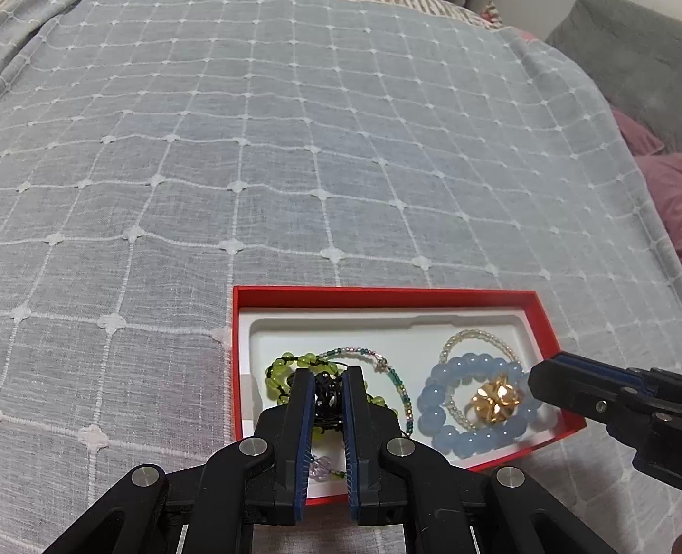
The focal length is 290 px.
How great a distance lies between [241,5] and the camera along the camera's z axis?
526 mm

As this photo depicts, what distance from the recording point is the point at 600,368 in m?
0.130

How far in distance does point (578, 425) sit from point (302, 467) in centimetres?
16.4

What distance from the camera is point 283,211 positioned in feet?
0.878

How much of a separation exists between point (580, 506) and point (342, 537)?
0.171 metres

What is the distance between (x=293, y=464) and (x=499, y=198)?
0.395 m

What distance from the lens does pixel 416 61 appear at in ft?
1.826

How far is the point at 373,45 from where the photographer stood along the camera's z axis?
21.70 inches

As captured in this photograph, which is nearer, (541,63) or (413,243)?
(413,243)

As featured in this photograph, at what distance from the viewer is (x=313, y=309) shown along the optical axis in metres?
0.165

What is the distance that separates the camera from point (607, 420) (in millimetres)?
101

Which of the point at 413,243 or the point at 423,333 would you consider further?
the point at 413,243

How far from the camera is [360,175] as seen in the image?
32.8 centimetres

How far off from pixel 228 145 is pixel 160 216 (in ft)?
0.378

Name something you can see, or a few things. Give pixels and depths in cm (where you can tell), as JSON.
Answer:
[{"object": "clear bead bracelet", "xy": [475, 336]}, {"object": "blue bead bracelet", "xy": [432, 390]}, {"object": "red box", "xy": [380, 295], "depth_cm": 16.9}, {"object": "green bead bracelet", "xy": [280, 367]}, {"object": "thin multicoloured bead strand", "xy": [402, 390]}, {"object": "grey checked bedspread", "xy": [238, 176], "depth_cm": 28.3}]

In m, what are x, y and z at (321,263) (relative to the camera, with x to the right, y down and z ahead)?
(-0.013, -0.010, 0.243)

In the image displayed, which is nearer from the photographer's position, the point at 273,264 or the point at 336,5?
the point at 273,264

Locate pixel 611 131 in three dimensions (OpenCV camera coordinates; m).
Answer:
(0.524, -0.282, 0.480)
